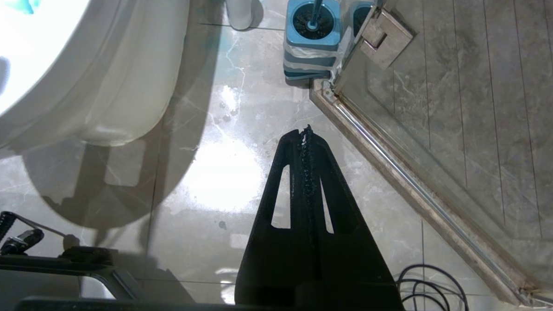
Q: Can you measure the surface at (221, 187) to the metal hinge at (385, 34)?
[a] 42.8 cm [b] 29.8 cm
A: [a]
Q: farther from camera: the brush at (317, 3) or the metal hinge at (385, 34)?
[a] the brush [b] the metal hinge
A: [a]
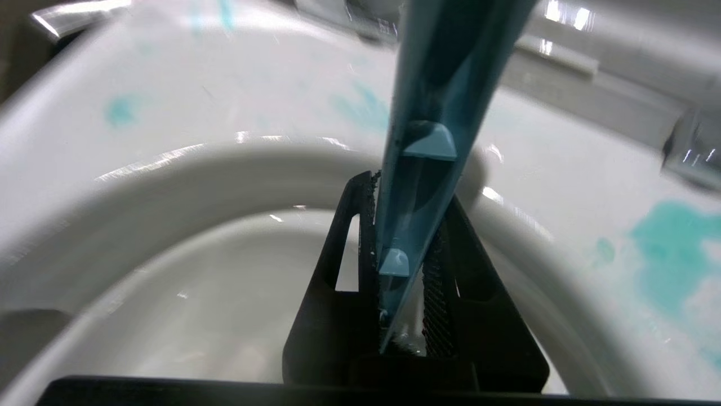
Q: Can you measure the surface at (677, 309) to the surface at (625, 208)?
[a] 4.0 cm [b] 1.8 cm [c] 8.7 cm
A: [a]
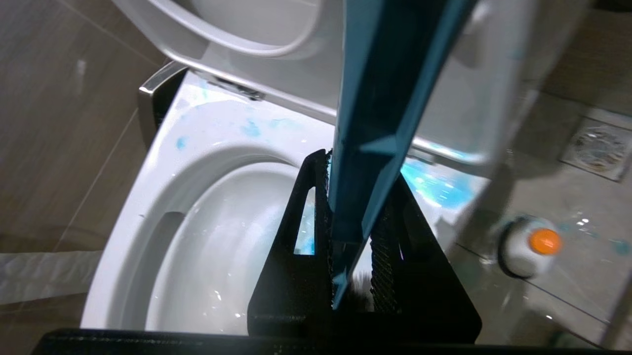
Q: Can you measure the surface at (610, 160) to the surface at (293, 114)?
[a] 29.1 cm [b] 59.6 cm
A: [b]
